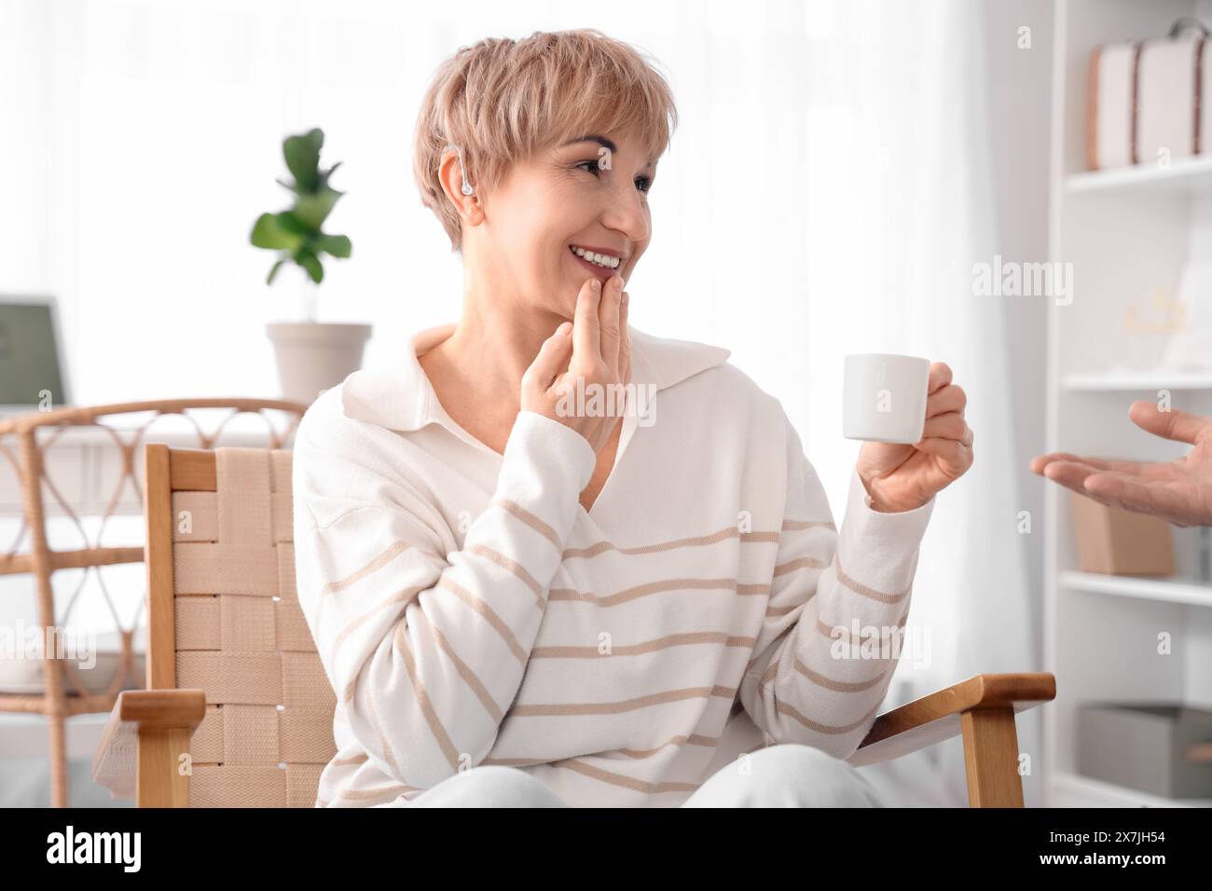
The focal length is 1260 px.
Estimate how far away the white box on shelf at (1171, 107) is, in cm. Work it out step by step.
Opposite edges: (1170, 37), (1164, 162)
Physical size ≈ 25.4 cm
Apparent size = √((1170 − 1164)² + (162 − 37)²) = 125 px
Distance = focal length × physical size ÷ apparent size = 1260 × 25.4 ÷ 125 = 256.0 cm
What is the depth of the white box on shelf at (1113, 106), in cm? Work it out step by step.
Opposite edges: (1114, 44), (1109, 170)
Physical size ≈ 26.6 cm
Apparent size = √((1114 − 1109)² + (170 − 44)²) = 126 px
Distance = focal length × physical size ÷ apparent size = 1260 × 26.6 ÷ 126 = 266.0 cm
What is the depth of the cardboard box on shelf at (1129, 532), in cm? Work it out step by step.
Opposite edges: (1072, 532), (1174, 544)
Physical size ≈ 22.1 cm
Apparent size = √((1174 − 1072)² + (544 − 532)²) = 103 px
Distance = focal length × physical size ÷ apparent size = 1260 × 22.1 ÷ 103 = 270.3 cm
